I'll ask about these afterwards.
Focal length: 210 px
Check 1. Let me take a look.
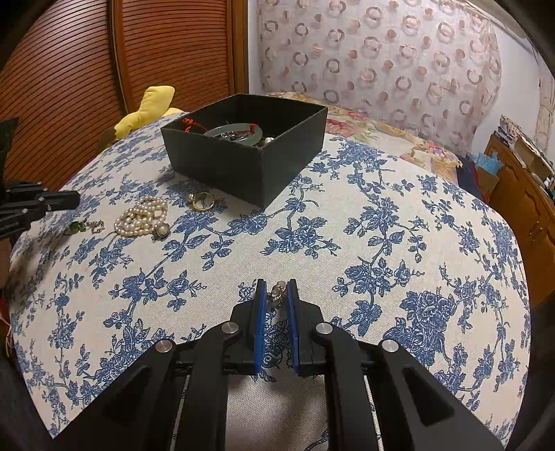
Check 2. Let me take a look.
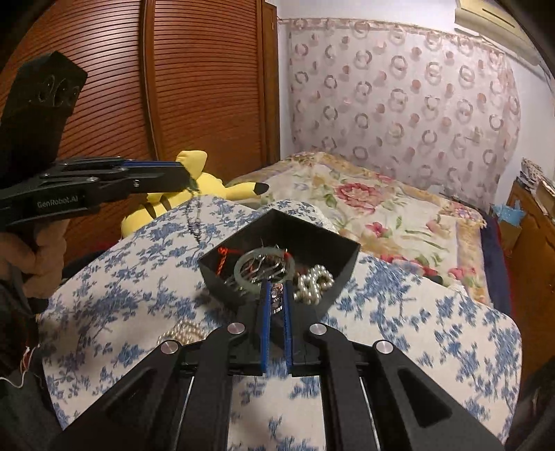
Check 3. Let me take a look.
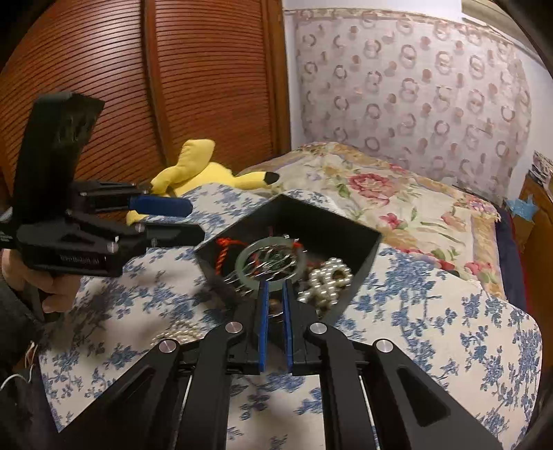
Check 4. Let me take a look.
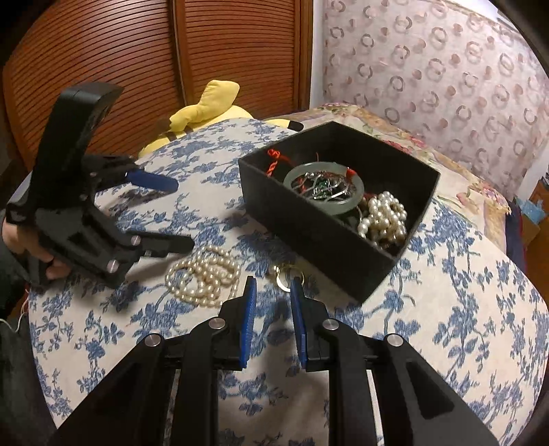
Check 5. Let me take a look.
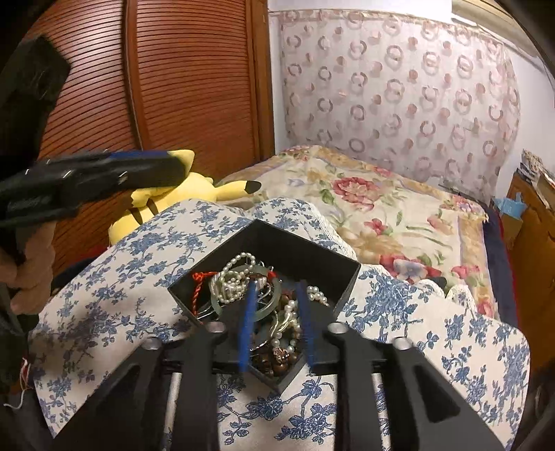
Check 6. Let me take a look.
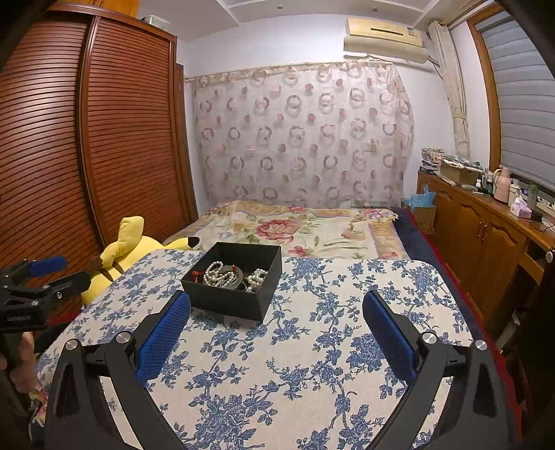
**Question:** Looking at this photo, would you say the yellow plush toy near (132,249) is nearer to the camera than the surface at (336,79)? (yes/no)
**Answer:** yes

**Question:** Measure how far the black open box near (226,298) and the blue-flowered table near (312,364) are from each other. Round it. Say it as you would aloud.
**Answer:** six inches

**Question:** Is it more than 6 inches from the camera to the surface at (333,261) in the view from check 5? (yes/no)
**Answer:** yes

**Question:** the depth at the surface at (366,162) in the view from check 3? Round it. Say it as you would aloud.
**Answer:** forty-six inches

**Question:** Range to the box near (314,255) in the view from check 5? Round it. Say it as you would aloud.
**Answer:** eight inches

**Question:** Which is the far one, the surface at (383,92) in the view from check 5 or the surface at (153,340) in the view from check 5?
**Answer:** the surface at (383,92) in the view from check 5

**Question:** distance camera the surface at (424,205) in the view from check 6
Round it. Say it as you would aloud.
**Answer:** sixty-one inches

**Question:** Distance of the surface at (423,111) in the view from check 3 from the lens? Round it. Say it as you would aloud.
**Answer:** forty-nine inches

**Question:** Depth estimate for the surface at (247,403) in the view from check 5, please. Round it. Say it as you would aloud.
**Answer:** six inches

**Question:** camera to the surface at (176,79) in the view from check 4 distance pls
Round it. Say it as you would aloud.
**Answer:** twenty-four inches

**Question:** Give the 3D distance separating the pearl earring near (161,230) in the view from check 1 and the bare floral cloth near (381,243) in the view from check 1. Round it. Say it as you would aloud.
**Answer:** seven inches

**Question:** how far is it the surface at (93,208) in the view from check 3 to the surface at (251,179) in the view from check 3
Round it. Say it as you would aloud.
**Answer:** twenty-four inches

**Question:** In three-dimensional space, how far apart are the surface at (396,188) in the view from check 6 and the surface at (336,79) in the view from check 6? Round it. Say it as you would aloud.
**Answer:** fifty inches

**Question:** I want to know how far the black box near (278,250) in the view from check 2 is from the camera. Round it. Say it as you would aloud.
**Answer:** eleven inches

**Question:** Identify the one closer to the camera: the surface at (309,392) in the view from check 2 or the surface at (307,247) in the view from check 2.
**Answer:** the surface at (309,392) in the view from check 2

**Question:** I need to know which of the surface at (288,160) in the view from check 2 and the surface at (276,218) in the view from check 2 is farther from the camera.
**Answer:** the surface at (288,160) in the view from check 2

